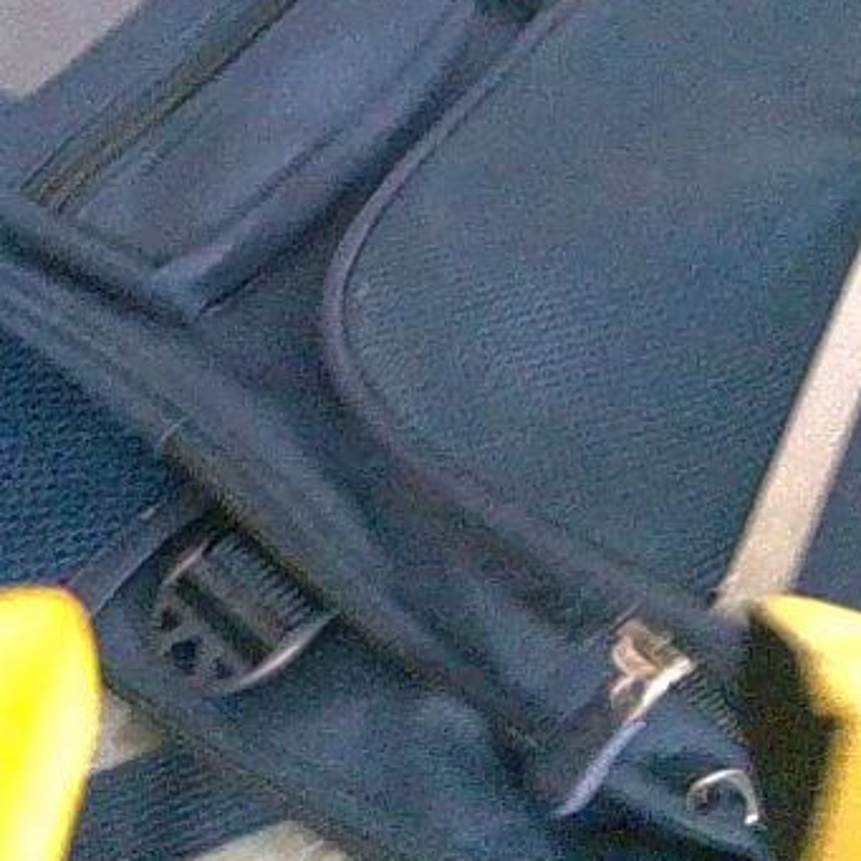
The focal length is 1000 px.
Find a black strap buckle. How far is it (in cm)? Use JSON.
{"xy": [233, 619], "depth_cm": 21.3}
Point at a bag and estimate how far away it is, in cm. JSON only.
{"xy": [279, 291], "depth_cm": 21.7}
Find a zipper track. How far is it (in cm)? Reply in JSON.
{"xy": [59, 185], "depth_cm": 21.3}
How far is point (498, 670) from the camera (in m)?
0.194
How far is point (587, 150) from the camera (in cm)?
22.9
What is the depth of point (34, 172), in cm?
21.4
